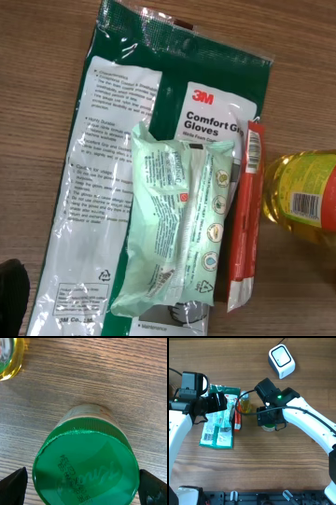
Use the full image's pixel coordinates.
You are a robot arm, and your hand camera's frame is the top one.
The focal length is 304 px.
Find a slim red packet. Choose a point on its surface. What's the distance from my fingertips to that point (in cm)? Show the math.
Where the fingertips would meet: at (184, 276), depth ≈ 9.5 cm
Slim red packet: at (243, 224), depth ≈ 23.1 cm
Forward = object depth − fingertip depth = 23.1 − 9.5 = 13.6 cm
Right of the fingertips ≈ 4.3 cm
Down from the fingertips ≈ 0.8 cm
Distance = √(forward² + right² + down²) = √(13.6² + 4.3² + 0.8²) = 14.3 cm
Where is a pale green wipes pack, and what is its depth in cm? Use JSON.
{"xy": [177, 224], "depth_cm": 19.1}
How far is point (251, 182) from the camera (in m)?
0.232
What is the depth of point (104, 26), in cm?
21.2
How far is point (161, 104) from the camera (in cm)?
21.8
